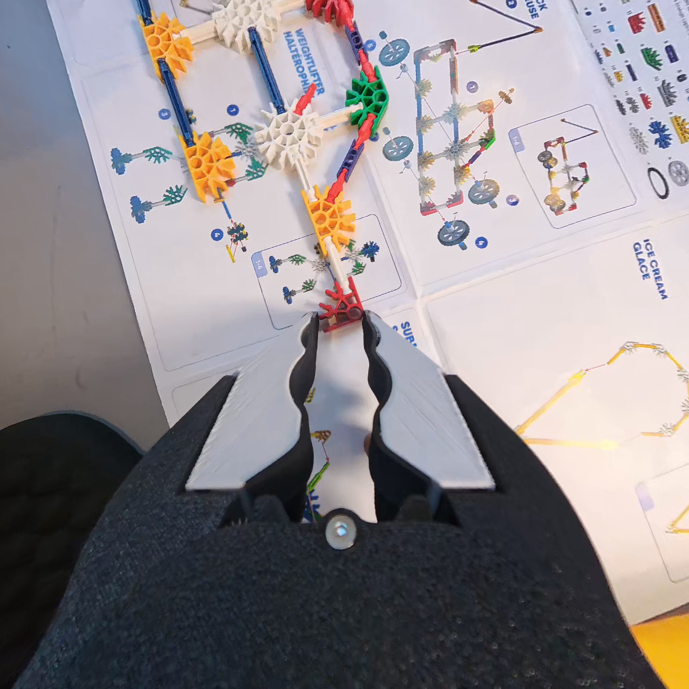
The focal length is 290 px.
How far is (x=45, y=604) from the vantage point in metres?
0.125

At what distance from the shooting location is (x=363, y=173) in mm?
165

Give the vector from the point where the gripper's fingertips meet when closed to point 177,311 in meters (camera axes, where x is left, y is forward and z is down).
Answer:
(0.091, 0.004, -0.003)

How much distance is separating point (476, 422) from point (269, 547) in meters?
0.058

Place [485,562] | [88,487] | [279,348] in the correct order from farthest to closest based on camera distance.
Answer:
[88,487] > [279,348] > [485,562]

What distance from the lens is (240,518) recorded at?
6.2cm

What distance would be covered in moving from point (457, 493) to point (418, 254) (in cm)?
13.0

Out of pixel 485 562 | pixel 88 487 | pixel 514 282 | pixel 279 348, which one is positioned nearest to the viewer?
pixel 485 562

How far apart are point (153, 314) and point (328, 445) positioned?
4.63 inches

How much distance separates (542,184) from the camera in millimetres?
165

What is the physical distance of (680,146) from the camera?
0.168 m

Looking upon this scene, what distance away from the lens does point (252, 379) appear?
0.302 feet

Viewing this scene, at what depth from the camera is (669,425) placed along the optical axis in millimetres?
152

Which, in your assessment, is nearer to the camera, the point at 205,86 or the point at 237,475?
the point at 237,475

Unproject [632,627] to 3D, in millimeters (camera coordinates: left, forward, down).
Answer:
(-141, 142, 139)

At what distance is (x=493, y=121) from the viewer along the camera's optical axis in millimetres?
168

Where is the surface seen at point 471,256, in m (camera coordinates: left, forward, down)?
(-0.071, 0.161, -0.049)

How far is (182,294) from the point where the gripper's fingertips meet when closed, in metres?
0.089

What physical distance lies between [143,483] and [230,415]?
23 millimetres

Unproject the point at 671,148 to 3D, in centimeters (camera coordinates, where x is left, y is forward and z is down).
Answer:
(-18.9, 16.8, -11.4)

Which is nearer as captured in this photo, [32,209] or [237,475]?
[237,475]

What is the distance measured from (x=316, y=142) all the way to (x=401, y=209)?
0.061m

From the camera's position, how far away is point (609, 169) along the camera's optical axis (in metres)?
0.166

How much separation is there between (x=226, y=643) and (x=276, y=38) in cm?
25.8

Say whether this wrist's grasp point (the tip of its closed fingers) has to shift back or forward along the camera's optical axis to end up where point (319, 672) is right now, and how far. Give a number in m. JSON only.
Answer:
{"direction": "back", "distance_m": 0.115}

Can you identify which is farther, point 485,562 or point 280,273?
point 280,273

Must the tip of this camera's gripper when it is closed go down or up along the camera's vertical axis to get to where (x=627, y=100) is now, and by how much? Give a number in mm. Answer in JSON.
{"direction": "up", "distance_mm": 129}
